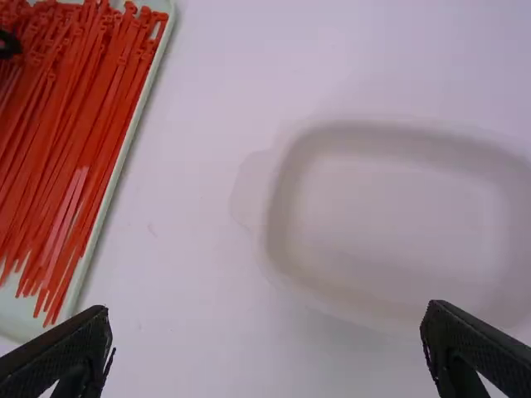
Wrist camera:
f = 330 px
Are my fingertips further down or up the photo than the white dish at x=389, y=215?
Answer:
Down
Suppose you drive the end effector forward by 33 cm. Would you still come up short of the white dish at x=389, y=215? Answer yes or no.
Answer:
No
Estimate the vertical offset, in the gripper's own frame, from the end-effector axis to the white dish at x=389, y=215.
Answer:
4.8 cm down
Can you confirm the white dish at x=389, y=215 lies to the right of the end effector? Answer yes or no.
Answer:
Yes
